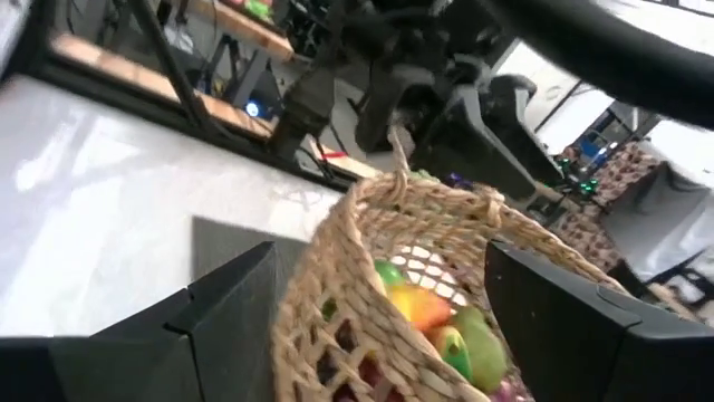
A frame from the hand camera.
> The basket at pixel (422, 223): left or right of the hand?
Right.
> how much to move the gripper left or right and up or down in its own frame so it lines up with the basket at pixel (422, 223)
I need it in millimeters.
Right by 76 millimeters / down by 133 millimeters.
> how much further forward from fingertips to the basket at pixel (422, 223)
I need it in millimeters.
325 millimeters.
